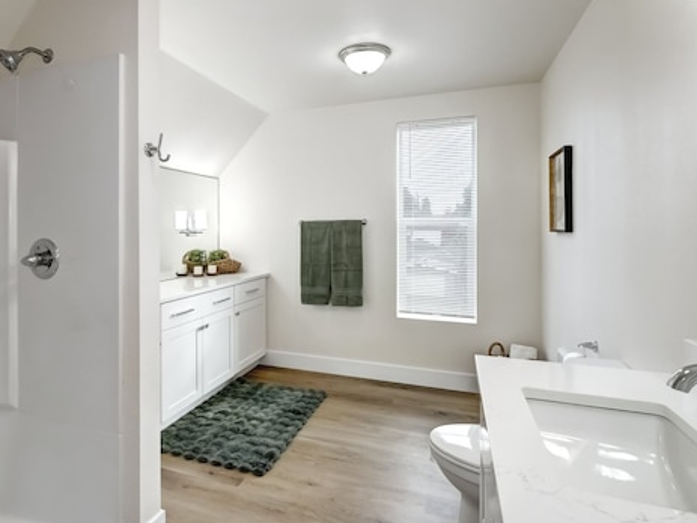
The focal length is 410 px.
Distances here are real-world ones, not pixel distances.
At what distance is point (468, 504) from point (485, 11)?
7.29 feet

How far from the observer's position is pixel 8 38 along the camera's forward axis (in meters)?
1.62

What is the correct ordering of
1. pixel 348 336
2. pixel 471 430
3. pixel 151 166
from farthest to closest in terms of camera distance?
pixel 348 336, pixel 471 430, pixel 151 166

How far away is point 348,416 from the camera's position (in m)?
2.85

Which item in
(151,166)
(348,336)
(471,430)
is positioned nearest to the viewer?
(151,166)

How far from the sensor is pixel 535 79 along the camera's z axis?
307 cm

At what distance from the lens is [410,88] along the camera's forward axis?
315 cm

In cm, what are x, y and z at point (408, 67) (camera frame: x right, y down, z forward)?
(38, -128, 273)

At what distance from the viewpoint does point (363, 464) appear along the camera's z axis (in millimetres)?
2290

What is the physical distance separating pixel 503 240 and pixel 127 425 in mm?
2791

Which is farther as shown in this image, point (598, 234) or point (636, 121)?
point (598, 234)

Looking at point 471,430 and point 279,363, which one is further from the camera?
point 279,363

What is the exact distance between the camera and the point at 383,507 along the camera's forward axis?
6.43ft

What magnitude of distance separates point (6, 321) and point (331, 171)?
258 cm

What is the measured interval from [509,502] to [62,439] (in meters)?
1.71

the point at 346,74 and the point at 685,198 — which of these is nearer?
the point at 685,198

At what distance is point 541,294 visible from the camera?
10.6ft

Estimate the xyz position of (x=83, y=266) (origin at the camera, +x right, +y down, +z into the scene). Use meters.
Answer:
(-1.05, 0.02, 1.52)

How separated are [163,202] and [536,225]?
9.33 ft

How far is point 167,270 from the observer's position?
3.20 metres

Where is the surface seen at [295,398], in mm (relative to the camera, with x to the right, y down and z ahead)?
(-406, 1002, 3053)

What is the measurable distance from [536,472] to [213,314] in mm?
2493

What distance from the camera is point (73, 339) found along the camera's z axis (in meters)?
1.55
